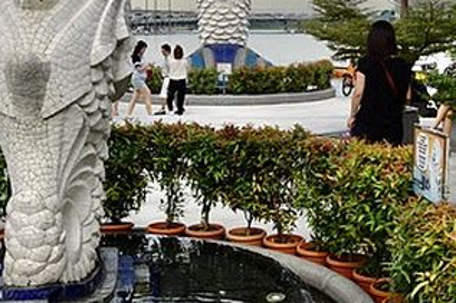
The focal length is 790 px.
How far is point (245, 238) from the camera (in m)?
5.926
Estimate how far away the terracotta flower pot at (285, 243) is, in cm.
575.8
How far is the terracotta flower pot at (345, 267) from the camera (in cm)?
519.9
